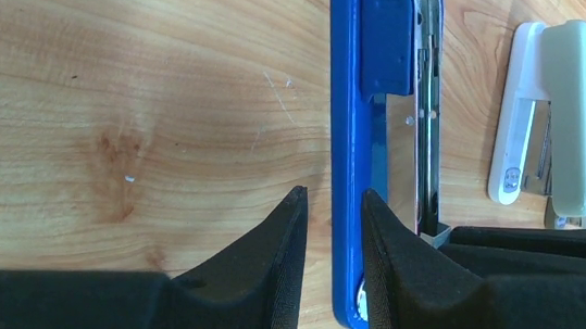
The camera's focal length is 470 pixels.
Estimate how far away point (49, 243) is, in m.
0.115
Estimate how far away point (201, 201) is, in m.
0.143
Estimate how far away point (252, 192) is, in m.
0.156
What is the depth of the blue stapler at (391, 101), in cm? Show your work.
Actual size ≈ 3.8 cm
Endpoints: (331, 102), (439, 101)
Size in pixels = √((439 - 331)² + (102 - 101)²) = 108 px
Distance from the camera = focal length × actual size / size in pixels = 470 × 3.8 / 108 = 16.5 cm
